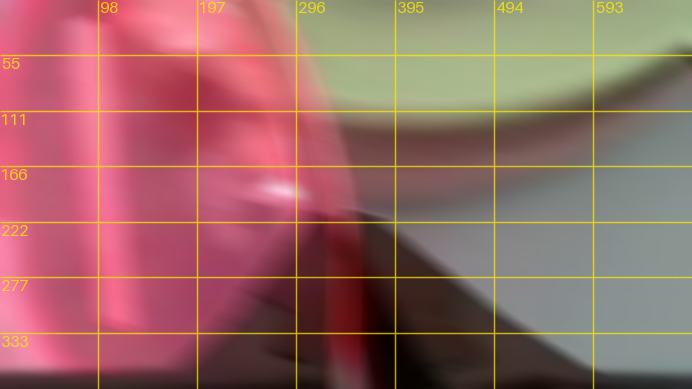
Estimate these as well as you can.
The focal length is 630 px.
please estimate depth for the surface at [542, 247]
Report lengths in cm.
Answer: about 20.4 cm
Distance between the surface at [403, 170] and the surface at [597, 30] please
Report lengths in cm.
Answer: about 7.2 cm
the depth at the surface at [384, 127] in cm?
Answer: about 19.8 cm
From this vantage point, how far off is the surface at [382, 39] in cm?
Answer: about 20.7 cm
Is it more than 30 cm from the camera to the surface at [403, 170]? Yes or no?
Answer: no
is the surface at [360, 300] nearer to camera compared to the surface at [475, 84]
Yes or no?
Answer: yes
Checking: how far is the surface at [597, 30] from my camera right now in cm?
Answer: about 19.3 cm
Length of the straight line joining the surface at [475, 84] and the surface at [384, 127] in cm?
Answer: about 3.0 cm
